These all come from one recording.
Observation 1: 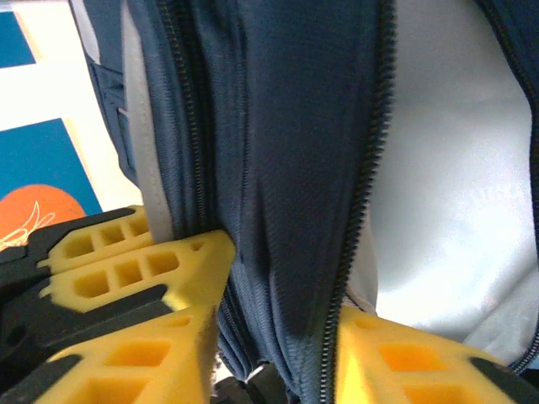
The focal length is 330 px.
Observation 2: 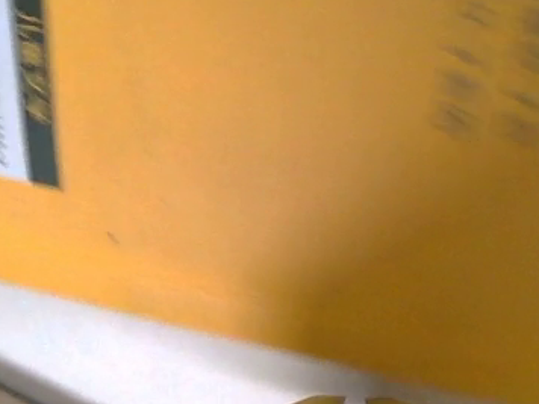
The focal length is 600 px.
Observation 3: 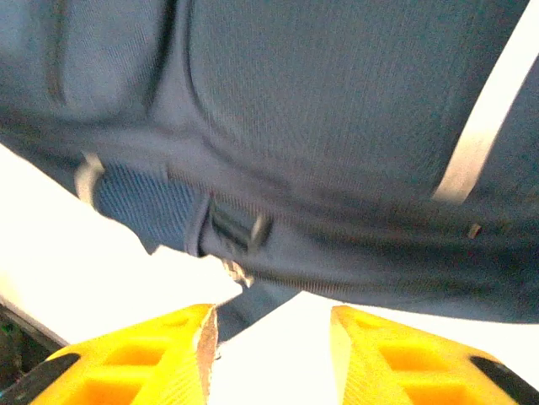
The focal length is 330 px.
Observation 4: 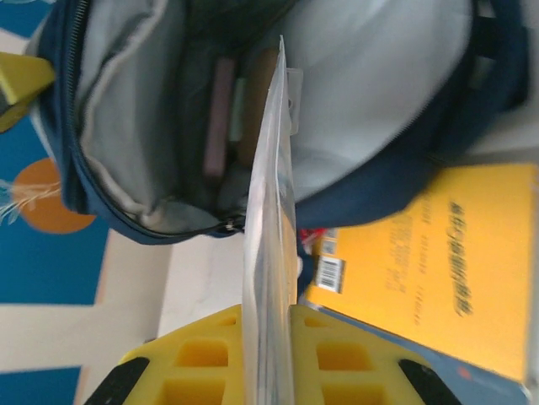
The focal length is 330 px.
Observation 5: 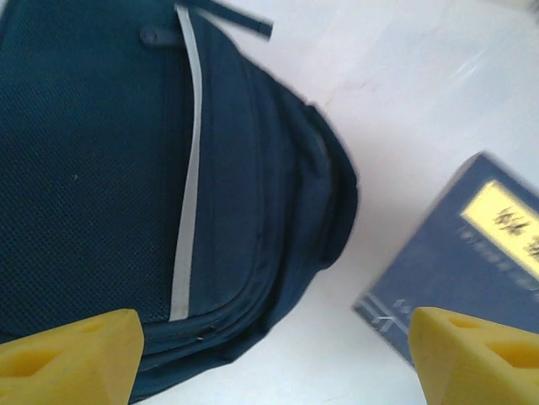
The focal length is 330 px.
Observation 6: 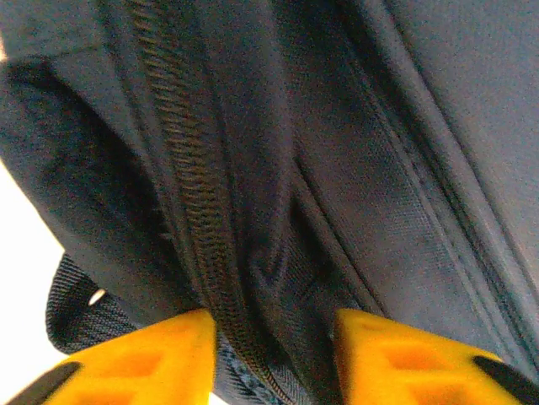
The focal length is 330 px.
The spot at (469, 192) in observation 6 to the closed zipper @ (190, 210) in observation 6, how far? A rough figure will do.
0.08 meters

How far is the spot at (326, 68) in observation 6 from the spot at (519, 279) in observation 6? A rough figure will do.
0.09 meters

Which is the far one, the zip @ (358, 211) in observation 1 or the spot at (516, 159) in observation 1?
The spot at (516, 159) in observation 1

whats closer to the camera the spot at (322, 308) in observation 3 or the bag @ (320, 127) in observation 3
The bag @ (320, 127) in observation 3

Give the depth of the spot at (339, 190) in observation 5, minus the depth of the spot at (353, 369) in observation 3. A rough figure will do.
0.20 meters

